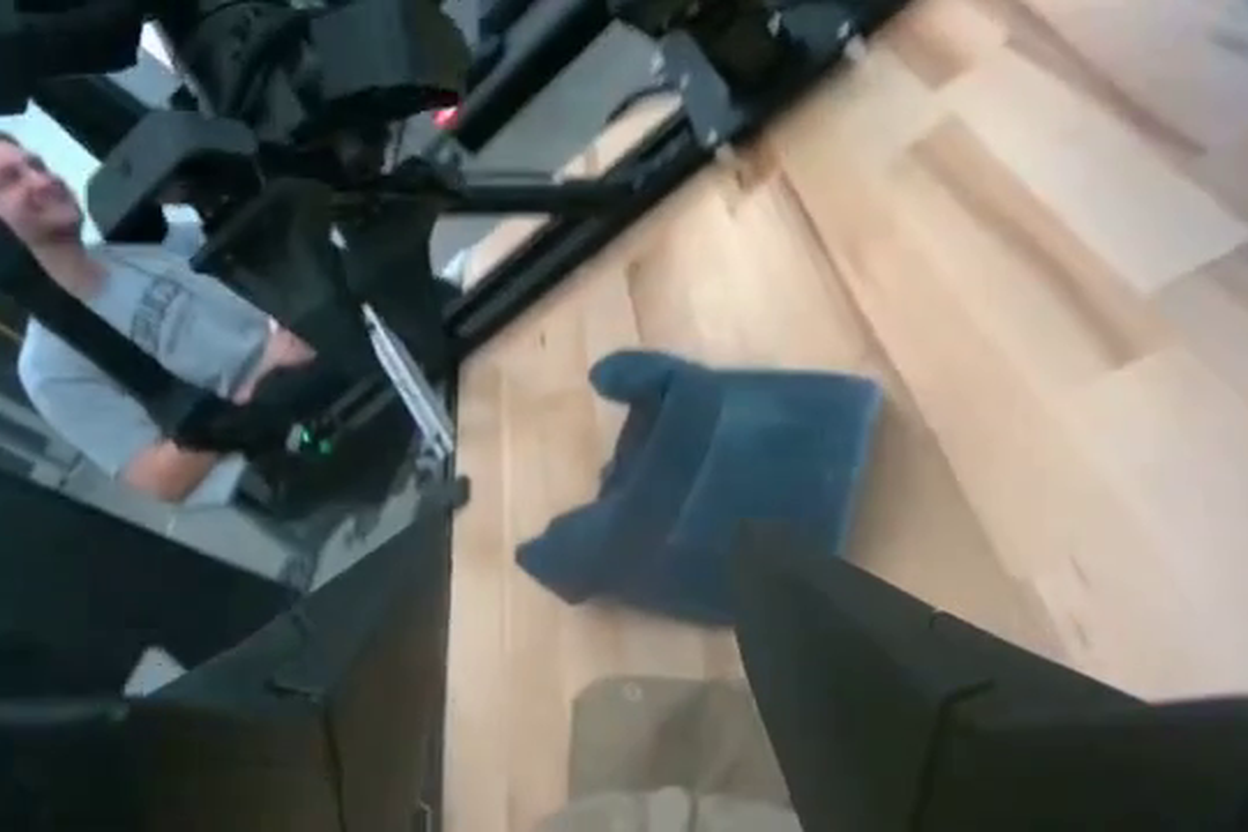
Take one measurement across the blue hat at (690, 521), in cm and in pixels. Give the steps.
Physical size ≈ 13.2 cm
Edge pixels: (674, 618), (717, 369)
Apparent size = √((717 - 674)² + (618 - 369)²) = 253 px
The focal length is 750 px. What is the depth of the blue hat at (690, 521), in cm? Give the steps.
Distance from the camera = focal length × physical size / apparent size = 750 × 13.2 / 253 = 39.1 cm
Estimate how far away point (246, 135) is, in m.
0.252
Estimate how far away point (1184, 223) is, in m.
0.306
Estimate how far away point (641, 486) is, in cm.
38.3
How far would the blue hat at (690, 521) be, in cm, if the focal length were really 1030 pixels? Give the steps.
Distance from the camera = focal length × physical size / apparent size = 1030 × 13.2 / 253 = 53.7 cm
